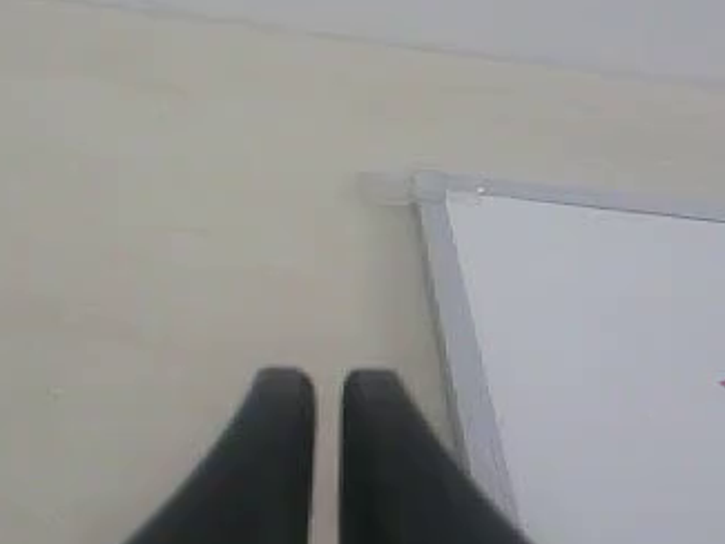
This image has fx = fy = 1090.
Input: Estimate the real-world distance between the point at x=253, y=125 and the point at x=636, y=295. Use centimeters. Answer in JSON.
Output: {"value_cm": 21.1}
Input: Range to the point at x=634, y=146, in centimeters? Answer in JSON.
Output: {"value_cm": 61.1}
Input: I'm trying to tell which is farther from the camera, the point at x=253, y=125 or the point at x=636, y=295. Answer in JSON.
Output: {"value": "point at x=253, y=125"}
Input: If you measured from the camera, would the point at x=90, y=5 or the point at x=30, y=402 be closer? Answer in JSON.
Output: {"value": "point at x=30, y=402"}
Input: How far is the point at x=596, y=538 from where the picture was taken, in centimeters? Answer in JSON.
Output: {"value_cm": 36.6}
